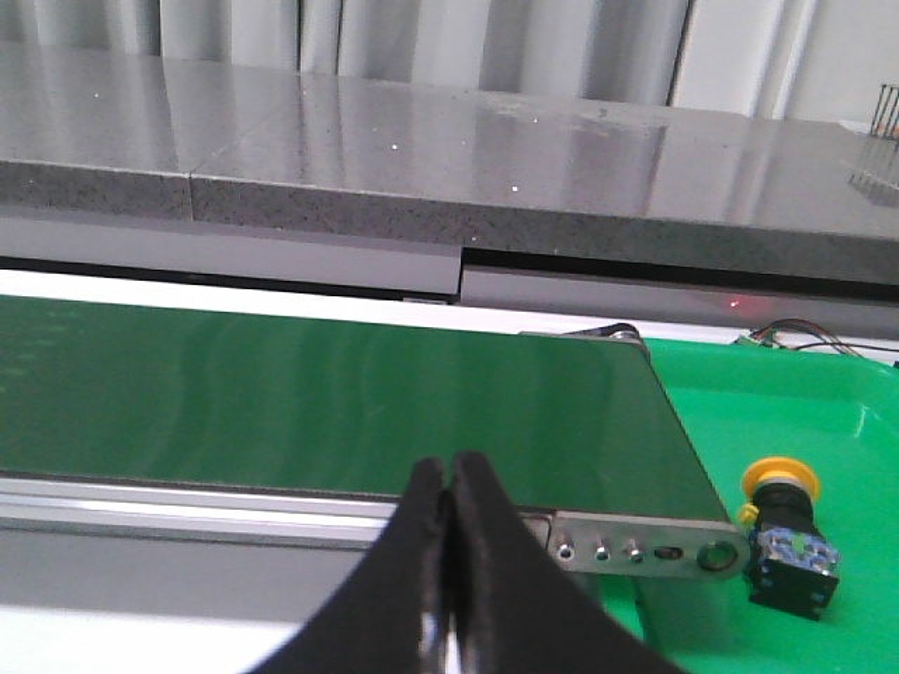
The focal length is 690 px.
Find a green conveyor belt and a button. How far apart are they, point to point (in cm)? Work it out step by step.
Green conveyor belt: pixel (281, 393), depth: about 33.8 cm
Button: pixel (785, 528), depth: about 34.0 cm
Offset across the image: about 25.4 cm
Depth offset = 34.0 - 33.8 = 0.2 cm
Straight-line distance = sqrt(offset across the image^2 + depth offset^2) = sqrt(25.4^2 + 0.2^2) = 25.4 cm
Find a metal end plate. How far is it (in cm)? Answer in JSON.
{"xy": [646, 552], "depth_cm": 28.0}
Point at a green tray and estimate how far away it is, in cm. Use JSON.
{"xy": [843, 420], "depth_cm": 48.8}
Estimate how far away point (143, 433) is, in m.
0.302
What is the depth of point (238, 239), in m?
0.577
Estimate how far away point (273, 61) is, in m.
1.060
